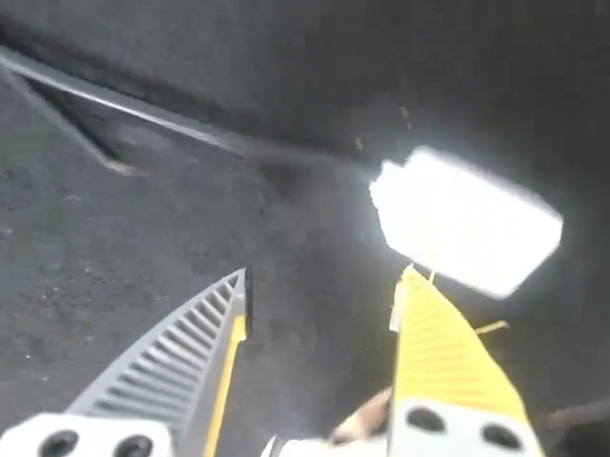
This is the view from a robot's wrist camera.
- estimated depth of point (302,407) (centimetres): 20
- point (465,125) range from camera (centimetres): 14
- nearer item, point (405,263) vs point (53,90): point (53,90)
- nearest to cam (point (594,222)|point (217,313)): point (217,313)
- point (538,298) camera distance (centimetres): 17
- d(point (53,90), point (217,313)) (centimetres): 8
